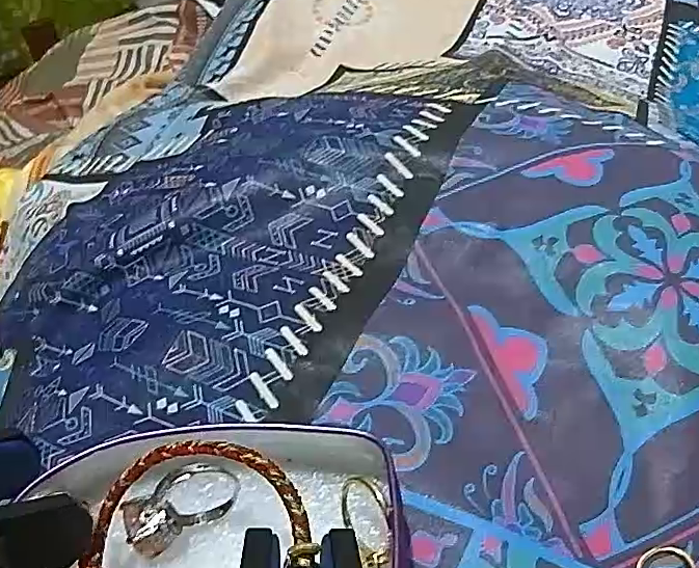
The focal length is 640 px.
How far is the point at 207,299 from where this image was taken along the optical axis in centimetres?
23.0

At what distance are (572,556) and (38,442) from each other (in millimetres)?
174

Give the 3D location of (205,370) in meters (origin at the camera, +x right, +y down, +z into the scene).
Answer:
(-0.048, 0.028, 0.208)

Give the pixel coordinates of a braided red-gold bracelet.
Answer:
(194,457)

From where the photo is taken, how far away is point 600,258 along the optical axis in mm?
212

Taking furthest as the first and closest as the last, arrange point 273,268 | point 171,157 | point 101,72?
point 101,72 → point 171,157 → point 273,268

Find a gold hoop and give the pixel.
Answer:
[366,502]

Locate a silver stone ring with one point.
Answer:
[168,512]

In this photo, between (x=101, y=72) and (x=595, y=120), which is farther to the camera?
(x=101, y=72)

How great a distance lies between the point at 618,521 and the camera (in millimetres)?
163

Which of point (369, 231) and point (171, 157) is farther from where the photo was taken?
point (171, 157)

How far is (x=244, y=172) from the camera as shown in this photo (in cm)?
26.5

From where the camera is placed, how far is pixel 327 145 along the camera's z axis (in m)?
0.266

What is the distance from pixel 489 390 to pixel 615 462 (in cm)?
4.5

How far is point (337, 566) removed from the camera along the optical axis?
0.099m

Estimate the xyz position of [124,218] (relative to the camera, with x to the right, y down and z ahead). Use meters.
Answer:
(-0.102, -0.032, 0.281)

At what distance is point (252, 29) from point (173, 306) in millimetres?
372

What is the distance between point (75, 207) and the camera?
0.343 m

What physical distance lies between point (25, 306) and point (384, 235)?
0.562 ft

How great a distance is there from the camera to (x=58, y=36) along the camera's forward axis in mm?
1169
